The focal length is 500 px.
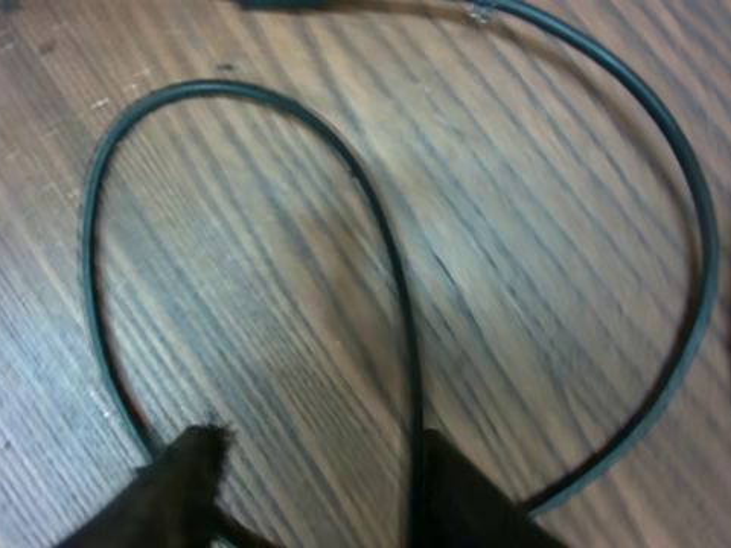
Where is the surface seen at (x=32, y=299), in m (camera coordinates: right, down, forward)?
(-0.099, 0.007, 0.138)

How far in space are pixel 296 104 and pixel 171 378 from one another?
0.087m

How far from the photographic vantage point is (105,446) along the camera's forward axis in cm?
14.1

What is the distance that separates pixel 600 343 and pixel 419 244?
59mm

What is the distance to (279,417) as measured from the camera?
0.471ft

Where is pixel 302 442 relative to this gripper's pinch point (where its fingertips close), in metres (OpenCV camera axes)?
(-0.010, 0.015, 0.050)

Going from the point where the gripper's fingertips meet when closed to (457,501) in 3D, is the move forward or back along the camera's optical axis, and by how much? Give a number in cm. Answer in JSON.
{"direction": "back", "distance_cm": 2.1}

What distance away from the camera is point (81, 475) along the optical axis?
0.142 metres

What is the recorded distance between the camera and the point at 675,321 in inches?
5.83

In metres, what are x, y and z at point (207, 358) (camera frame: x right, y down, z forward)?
(-0.046, 0.025, 0.141)

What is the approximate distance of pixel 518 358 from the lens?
5.76 inches

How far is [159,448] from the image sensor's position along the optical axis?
14.2 cm

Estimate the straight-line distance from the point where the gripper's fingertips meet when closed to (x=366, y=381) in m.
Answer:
0.051

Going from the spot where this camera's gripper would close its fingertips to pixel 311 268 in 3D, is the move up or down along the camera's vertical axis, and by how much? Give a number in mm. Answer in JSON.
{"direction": "up", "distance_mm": 36}

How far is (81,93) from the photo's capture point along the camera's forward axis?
0.443ft

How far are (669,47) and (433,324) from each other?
10.1cm

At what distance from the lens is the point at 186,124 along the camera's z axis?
0.137m

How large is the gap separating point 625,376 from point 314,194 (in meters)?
0.103

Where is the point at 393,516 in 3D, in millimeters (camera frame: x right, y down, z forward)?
(8, 72, 147)

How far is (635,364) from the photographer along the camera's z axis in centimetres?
14.8

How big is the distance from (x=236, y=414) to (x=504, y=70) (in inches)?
4.91

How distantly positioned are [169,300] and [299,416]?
0.051 m
